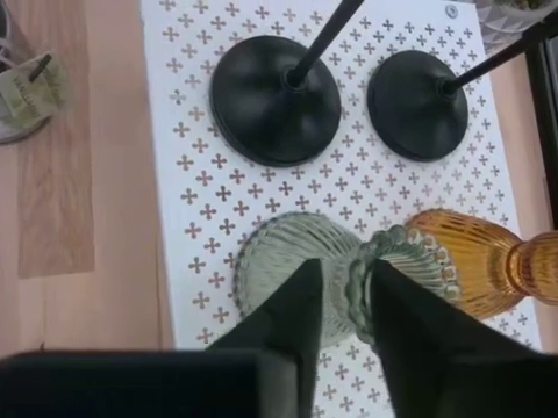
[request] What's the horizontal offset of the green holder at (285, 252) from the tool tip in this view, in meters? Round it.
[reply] Roughly 0.02 m to the left for the green holder at (285, 252).
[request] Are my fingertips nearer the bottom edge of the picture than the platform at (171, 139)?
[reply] Yes.
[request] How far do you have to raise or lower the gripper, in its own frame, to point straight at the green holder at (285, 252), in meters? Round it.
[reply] The TCP, moving up or down in the gripper's own frame to center on the green holder at (285, 252), needs to go 0.03 m down.
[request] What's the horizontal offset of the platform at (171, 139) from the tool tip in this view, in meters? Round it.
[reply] Roughly 0.08 m to the left for the platform at (171, 139).
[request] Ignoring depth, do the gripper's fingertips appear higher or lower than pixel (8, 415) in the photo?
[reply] The gripper's fingertips are higher in the photo.
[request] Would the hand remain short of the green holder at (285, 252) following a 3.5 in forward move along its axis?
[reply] No
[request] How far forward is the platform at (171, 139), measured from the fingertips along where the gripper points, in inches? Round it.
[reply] 3 in along the approach axis.
